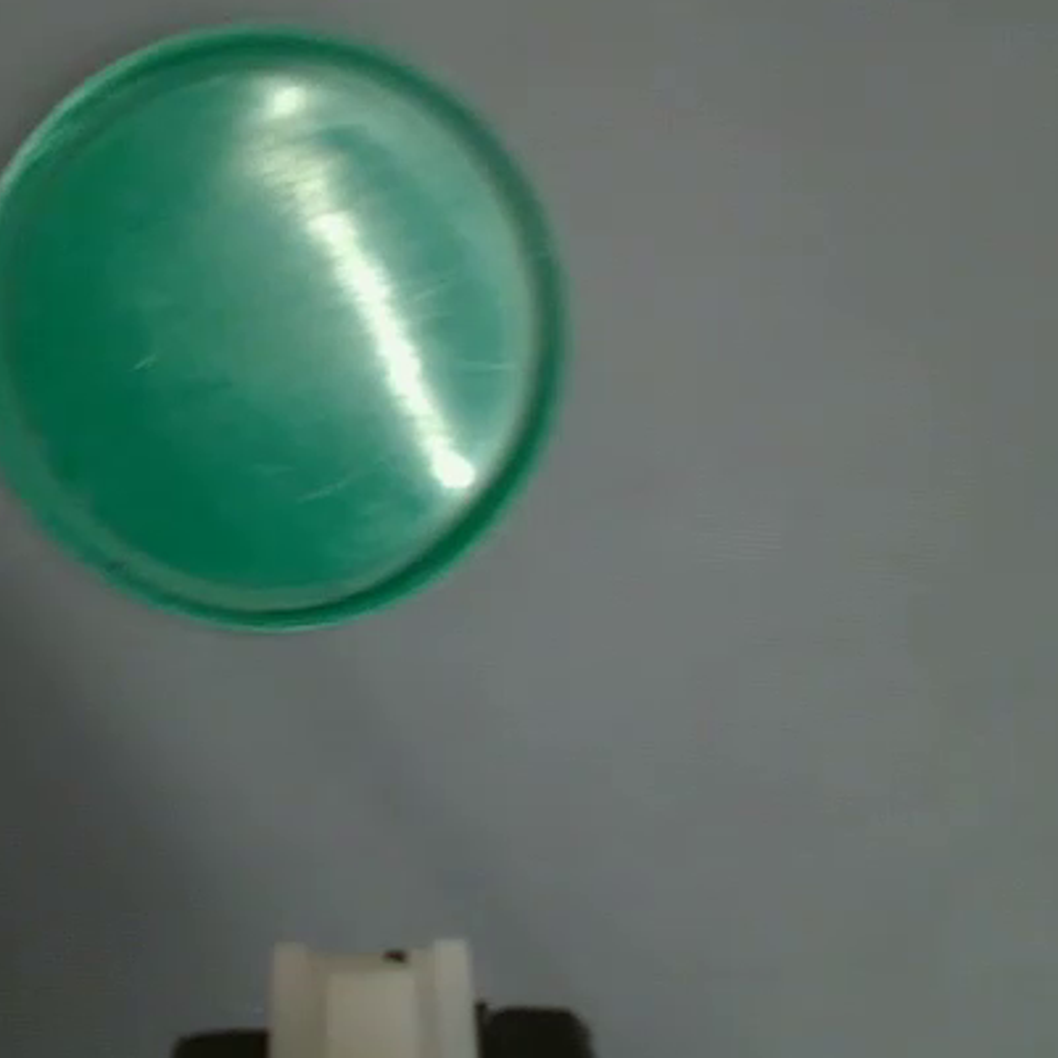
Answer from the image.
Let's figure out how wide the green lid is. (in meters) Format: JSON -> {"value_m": 0.090}
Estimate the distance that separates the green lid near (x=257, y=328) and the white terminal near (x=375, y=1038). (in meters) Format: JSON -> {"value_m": 0.150}
